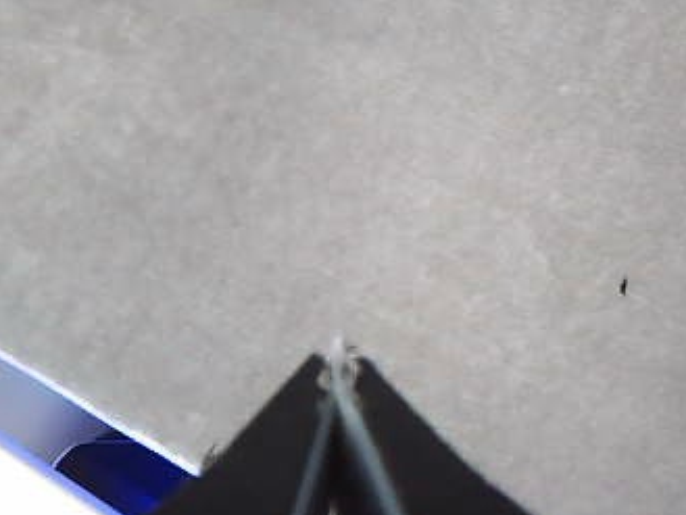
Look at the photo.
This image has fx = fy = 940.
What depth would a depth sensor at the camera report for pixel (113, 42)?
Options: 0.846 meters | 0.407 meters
0.407 meters
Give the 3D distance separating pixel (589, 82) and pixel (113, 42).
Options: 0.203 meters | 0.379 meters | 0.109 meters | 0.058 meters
0.203 meters
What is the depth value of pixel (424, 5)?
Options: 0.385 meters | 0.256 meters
0.385 meters
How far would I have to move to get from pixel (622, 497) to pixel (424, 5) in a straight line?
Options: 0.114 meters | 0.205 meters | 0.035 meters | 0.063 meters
0.205 meters
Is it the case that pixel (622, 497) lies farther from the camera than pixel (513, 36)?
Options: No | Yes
No
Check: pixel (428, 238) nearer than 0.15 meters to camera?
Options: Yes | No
No
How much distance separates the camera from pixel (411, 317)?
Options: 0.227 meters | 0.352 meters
0.352 meters
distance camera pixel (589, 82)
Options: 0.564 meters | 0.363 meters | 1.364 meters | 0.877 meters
0.363 meters
